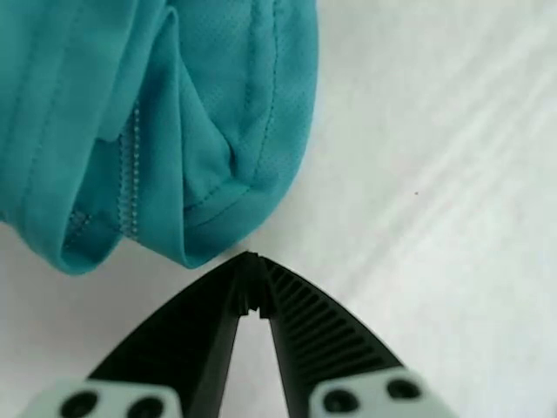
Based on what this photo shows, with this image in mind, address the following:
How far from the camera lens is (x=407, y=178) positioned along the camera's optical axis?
0.118 meters

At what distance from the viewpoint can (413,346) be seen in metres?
0.131

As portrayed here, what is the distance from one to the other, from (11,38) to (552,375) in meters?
0.185

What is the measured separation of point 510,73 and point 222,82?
8.0 cm

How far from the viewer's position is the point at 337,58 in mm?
110

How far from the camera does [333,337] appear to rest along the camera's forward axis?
0.091 meters

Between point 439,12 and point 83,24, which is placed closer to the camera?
point 83,24

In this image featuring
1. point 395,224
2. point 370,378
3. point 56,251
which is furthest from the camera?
point 395,224

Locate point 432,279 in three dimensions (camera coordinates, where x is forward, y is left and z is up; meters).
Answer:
(0.125, -0.049, -0.022)

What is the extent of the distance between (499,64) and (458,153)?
26 mm

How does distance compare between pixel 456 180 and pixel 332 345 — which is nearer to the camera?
pixel 332 345

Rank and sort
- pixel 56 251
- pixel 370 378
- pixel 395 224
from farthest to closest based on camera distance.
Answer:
pixel 395 224, pixel 56 251, pixel 370 378

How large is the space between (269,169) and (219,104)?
0.023 meters

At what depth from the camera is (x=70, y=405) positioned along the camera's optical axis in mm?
70

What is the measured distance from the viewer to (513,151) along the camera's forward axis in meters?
0.116

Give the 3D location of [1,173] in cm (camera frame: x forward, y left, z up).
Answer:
(9.2, 6.5, 0.8)

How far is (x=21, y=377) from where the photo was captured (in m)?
0.136

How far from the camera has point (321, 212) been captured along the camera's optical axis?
0.121 m

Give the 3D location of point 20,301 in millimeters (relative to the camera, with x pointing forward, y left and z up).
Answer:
(129, 85, -31)

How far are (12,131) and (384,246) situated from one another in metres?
0.103

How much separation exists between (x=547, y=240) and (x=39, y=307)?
6.45 inches

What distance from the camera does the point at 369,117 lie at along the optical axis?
0.114 metres
